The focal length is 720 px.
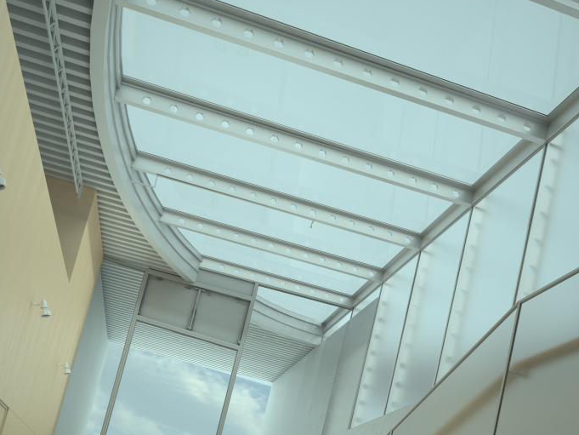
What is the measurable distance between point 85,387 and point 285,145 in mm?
6076

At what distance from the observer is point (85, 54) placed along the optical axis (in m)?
8.09

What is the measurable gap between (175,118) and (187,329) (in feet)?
17.3

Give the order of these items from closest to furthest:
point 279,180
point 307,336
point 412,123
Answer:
point 412,123, point 279,180, point 307,336

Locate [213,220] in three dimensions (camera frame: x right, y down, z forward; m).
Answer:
(-1.23, 0.08, 12.55)

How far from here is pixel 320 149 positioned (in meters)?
9.63

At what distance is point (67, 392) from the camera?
498 inches

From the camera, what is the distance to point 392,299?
11992mm

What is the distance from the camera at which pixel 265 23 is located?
792cm

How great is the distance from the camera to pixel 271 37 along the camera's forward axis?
7945mm

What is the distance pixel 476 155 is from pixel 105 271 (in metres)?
7.29

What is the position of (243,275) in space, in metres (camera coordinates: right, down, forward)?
(-0.88, 1.06, 14.22)

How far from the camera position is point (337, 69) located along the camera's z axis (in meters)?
8.00

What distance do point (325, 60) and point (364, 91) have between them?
0.75 metres

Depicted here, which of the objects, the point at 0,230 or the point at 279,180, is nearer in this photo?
the point at 0,230

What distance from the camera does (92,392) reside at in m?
12.8

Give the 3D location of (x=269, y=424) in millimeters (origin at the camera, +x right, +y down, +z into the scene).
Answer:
(-395, 3701, 13220)

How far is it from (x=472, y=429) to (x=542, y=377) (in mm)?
646

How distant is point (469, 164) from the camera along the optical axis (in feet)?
31.0

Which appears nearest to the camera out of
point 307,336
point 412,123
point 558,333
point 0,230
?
point 558,333

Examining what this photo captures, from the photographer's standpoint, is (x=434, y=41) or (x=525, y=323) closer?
(x=525, y=323)

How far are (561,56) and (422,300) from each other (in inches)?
156

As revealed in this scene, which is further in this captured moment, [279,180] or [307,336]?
[307,336]
